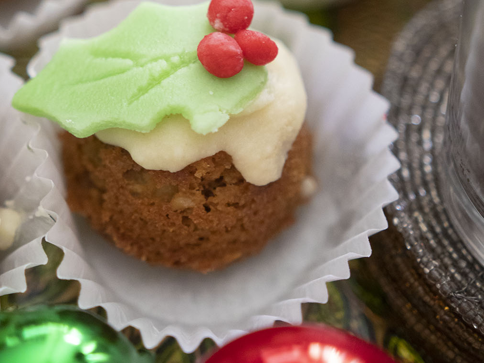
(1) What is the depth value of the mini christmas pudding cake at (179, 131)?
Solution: 8 inches
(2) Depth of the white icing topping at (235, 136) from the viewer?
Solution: 9 inches
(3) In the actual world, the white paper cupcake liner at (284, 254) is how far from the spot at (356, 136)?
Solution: 1 inch
